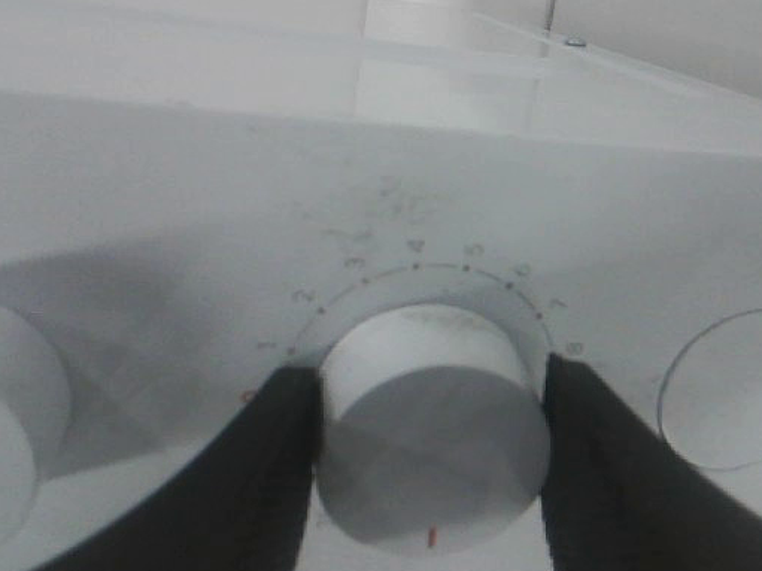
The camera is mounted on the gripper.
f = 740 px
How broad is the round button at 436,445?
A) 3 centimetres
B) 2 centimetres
A)
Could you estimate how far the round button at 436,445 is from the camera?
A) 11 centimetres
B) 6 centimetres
A)
